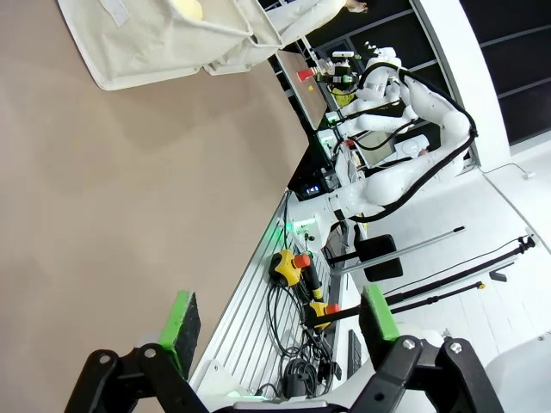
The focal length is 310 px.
Is the spot at pixel (464, 40) nearer the camera than the spot at pixel (165, 273), or is it the reverse?
The spot at pixel (165, 273)

Estimate depth: the spot at pixel (242, 134). In cm, please.
63.1 cm

Say whether the spot at pixel (168, 28) sits closer to the lens than the spot at pixel (301, 296) does. Write 1 for yes and 0 for no.
1

I need to know: is the spot at pixel (293, 86) over 400 cm from the camera? Write 1 for yes and 0 for no.
0

Can you measure the spot at pixel (165, 273) to the spot at pixel (242, 134) (cm)?
38.3 cm

the camera and the spot at pixel (161, 99) more than 80 cm apart? Write 1 for yes and 0 for no.
0

